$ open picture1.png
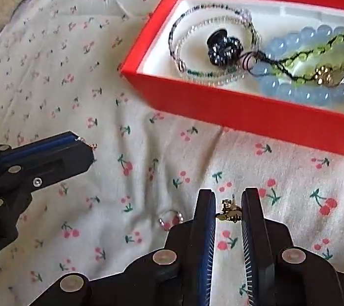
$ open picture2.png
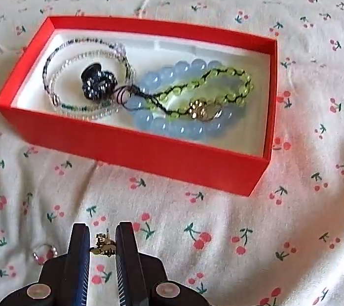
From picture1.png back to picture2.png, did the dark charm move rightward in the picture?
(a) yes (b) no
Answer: b
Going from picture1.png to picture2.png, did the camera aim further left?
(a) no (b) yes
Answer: a
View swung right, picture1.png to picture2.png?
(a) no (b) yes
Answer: b
